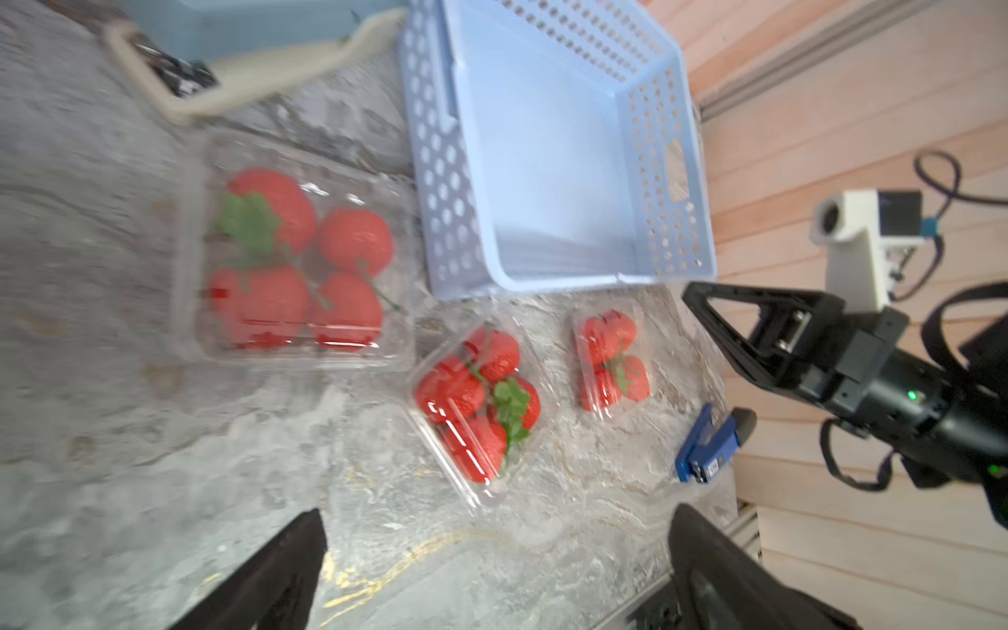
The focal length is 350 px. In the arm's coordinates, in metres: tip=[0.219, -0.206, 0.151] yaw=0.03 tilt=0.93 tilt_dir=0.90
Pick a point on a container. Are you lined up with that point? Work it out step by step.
Container: at (562, 185)
Going straight down, the gripper lands at: (336, 457)
Gap right in the picture ≈ 0.198 m
Gap up in the picture ≈ 0.227 m
Picture right, in the arm's axes = (cos(yaw), sin(yaw)) = (cos(0.03), sin(0.03)) = (1.000, 0.030)
Picture up, in the arm's axes = (-sin(yaw), cos(yaw)) = (-0.030, 1.000)
Move = gap right × picture right + gap up × picture up = 0.198 × (1.000, 0.030) + 0.227 × (-0.030, 1.000) = (0.191, 0.233) m
New position = tip + move = (0.219, -0.206) + (0.191, 0.233) = (0.410, 0.027) m
Length of the move = √(0.191² + 0.233²) = 0.301 m
Lined up (within 0.02 m)? 0.301 ≥ 0.02, so no
